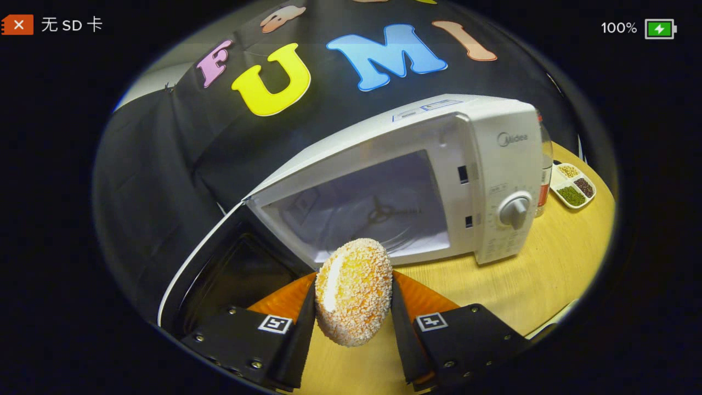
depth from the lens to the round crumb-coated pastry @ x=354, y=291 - 10.0 centimetres
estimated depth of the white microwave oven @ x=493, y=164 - 11.3 centimetres
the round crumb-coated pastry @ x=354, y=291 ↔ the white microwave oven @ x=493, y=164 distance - 15.7 centimetres
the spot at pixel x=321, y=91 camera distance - 51.2 centimetres
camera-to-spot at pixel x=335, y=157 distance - 18.0 centimetres
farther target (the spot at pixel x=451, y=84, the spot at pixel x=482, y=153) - the spot at pixel x=451, y=84
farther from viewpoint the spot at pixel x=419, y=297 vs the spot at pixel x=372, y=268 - the spot at pixel x=372, y=268
